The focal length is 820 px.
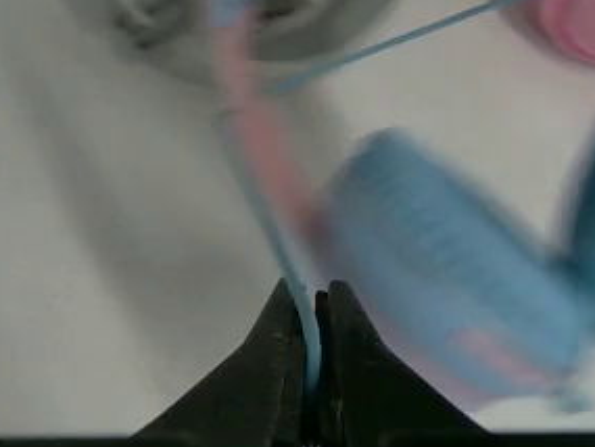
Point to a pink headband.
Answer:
[447, 274]

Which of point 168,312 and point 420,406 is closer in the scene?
point 420,406

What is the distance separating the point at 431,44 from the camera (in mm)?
493

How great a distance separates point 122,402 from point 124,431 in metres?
0.013

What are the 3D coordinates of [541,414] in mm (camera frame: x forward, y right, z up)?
(440, 130, -101)

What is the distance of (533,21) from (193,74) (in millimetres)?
233

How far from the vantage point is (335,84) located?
46.4 cm

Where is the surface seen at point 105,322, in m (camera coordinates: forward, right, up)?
(0.387, -0.089, -0.045)

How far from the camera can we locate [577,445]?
0.035m

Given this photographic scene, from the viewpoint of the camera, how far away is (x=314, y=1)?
0.475m

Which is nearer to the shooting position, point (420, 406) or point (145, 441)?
point (145, 441)

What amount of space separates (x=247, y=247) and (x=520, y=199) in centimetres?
16.9

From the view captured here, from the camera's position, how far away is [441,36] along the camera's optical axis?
49.9cm

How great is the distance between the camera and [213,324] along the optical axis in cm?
40.2

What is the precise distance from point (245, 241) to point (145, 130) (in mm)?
77

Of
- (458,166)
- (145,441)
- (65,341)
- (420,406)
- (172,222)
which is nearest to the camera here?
(145,441)

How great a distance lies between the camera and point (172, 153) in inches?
16.64

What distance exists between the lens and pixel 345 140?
1.492 ft

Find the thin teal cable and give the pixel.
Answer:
(310, 339)
